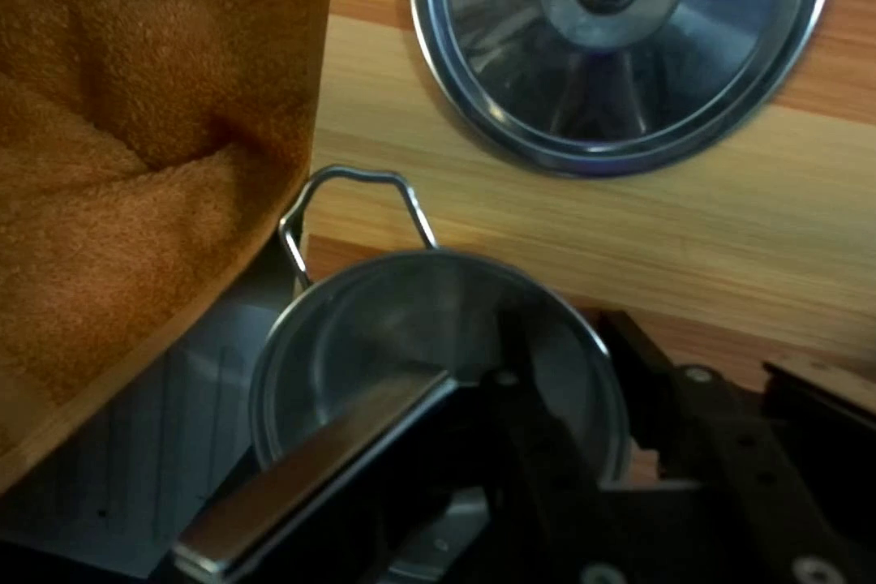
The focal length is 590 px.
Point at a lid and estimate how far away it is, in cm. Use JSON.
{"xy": [603, 83], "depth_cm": 14.9}
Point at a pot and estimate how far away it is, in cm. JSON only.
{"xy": [401, 311], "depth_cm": 17.1}
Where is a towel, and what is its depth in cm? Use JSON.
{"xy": [135, 102], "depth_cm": 21.0}
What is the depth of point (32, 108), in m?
0.215
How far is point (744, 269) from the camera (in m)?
0.157
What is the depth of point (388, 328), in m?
0.174
